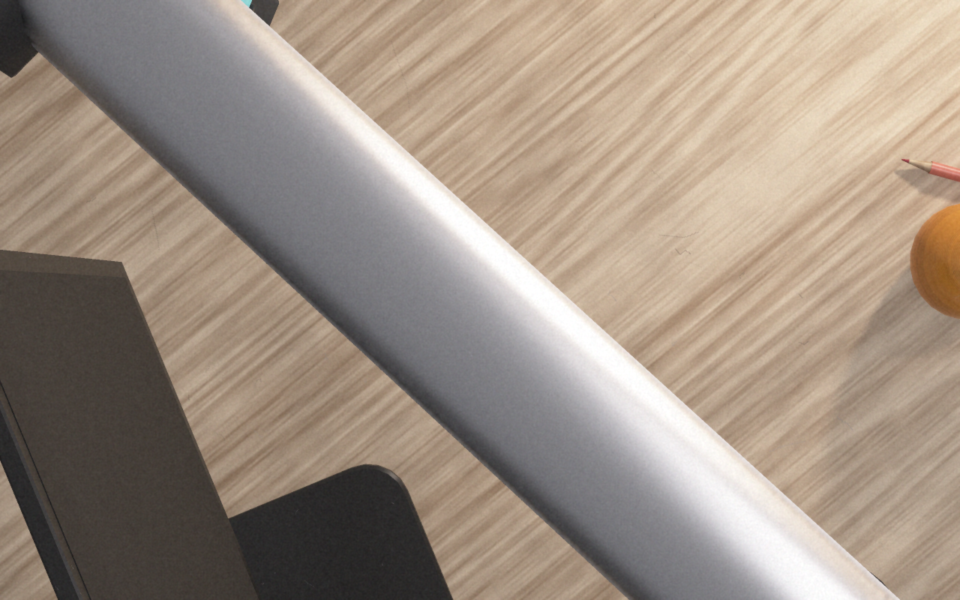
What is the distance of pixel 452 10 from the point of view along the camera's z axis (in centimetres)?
108.7

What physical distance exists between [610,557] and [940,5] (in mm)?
651

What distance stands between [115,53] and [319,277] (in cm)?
9.2

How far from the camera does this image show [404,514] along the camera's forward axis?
1077mm

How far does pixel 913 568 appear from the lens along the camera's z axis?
1087 millimetres

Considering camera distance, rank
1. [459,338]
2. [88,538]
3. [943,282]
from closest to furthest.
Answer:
[459,338]
[88,538]
[943,282]

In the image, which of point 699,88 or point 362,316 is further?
point 699,88

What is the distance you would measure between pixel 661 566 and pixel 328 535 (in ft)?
1.875

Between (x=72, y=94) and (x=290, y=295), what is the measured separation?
177 millimetres

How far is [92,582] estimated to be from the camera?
0.639m

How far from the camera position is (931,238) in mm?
1038

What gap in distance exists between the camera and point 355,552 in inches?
42.40

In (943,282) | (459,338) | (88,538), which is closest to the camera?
(459,338)

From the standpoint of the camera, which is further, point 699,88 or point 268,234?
point 699,88

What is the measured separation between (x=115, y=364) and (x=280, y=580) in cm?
29.1

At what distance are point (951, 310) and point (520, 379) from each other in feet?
1.882

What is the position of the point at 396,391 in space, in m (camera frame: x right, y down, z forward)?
(-0.050, 0.054, 1.087)

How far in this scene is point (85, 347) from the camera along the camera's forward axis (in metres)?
0.778

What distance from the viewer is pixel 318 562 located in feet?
3.533

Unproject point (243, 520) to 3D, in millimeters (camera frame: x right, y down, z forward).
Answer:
(-140, 130, 1077)

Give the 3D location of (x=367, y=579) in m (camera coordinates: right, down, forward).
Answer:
(-0.066, 0.165, 1.077)

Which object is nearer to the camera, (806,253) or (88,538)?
(88,538)

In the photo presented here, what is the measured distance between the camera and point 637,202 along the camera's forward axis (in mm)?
1087
